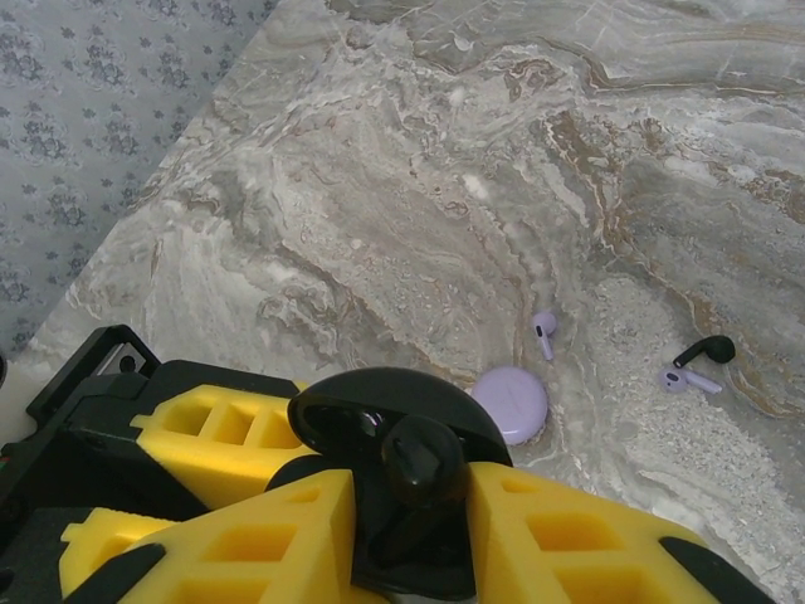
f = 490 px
from the fingertips, is the pale lavender flat disc under 11 inches away
Reply YES or NO.
Answer:
YES
Is the lid at a distance of less than 2 inches from the tips of the gripper fingers? Reply YES or NO.
Answer:
YES
